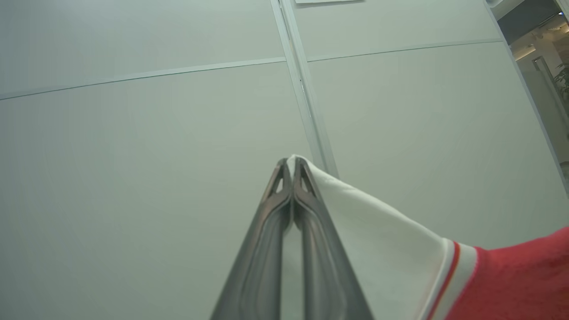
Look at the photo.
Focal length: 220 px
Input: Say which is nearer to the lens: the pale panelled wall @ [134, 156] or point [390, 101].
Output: Of the pale panelled wall @ [134, 156] and point [390, 101], the one in front from the camera's view is the pale panelled wall @ [134, 156].
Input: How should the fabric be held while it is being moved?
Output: Pinched firmly, without yanking it.
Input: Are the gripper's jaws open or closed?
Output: The jaws are closed, with their tips together.
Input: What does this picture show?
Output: A gripper in front of a piece of white and red fabric, with a pale panelled wall behind and a glimpse of an indoor space at the upper right.
